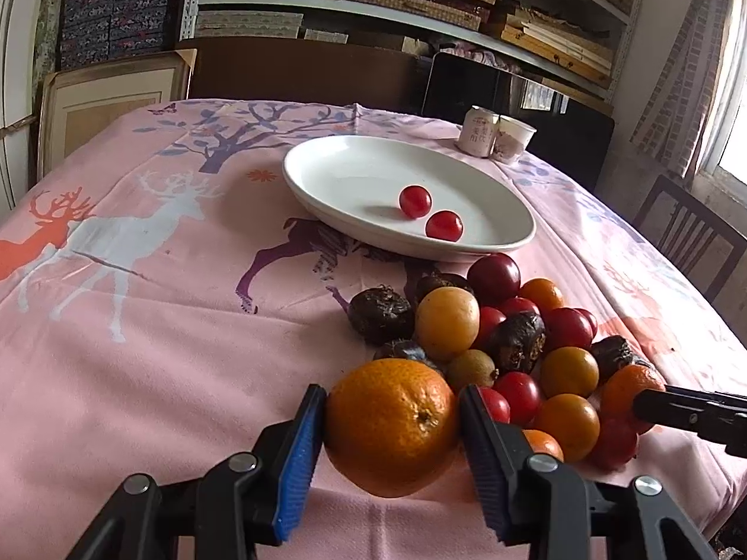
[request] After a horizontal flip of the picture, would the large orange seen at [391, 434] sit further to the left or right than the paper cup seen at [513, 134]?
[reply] Right
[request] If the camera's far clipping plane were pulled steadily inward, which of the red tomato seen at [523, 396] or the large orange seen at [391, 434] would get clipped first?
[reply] The red tomato
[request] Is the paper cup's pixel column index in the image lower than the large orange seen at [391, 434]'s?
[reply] No
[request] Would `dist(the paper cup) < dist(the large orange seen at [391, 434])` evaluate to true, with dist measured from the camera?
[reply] No
